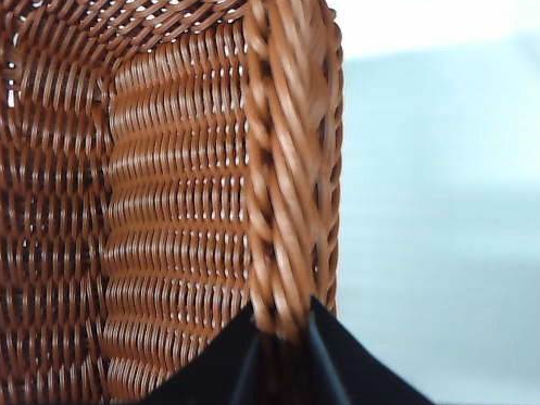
**Question:** Let me know whether the point at 453,254 is farther from the camera than 0.2 metres.
**Answer:** yes

**Question:** How far off is the point at 534,288 from the point at 453,254? Give it in m. Just the number.
**Answer:** 0.048

**Question:** depth of the point at 327,202
Give it in m. Just the number.
**Answer:** 0.136

**Question:** what depth is the point at 466,116 at
Give it in m. Just the number.
**Answer:** 0.334

**Question:** the point at 160,115 or the point at 488,195 nearer to camera
**Answer:** point at 160,115

**Question:** What distance is the point at 534,288 from the camera at? Give it in m. Just the number.
**Answer:** 0.279

**Question:** What distance is the point at 135,328 from the camera at? Give it in m. Just the number.
**Answer:** 0.243

